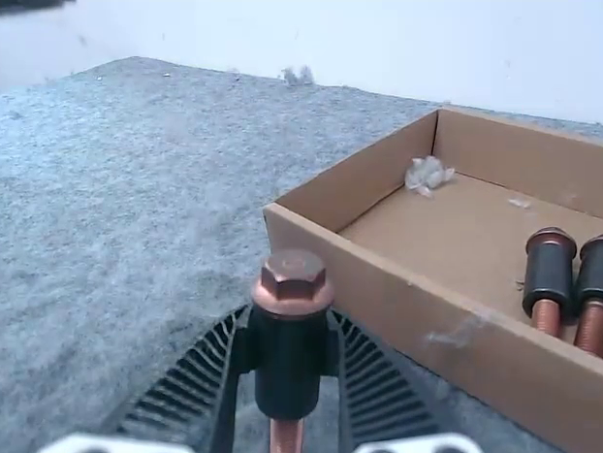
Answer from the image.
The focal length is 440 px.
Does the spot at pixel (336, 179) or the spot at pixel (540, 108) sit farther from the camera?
the spot at pixel (540, 108)
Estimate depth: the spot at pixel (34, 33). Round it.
71 cm
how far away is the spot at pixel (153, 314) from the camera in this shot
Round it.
22 cm
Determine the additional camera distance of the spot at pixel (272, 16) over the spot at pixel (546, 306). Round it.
31 cm
